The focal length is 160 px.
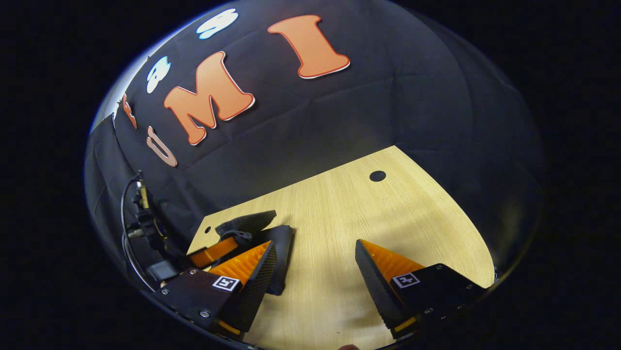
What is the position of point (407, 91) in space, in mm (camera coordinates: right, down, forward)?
(337, -350, 389)

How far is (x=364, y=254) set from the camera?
118 millimetres

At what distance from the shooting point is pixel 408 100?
0.413 m

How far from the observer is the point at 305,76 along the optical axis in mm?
381

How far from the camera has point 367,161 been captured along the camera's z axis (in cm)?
58.0

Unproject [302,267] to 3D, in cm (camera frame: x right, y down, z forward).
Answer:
(-2.5, 24.9, 32.8)

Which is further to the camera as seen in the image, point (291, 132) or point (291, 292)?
point (291, 132)

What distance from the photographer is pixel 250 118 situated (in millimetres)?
466

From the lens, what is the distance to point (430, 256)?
8.47 inches

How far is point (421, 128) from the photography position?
468 mm

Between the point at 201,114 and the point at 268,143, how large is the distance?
0.307m

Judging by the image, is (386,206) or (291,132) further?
(291,132)

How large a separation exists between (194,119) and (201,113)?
0.047m

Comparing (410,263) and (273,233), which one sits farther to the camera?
(273,233)

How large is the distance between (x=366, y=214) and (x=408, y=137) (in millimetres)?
398

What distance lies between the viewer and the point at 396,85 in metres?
0.384

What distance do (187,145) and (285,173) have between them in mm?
480
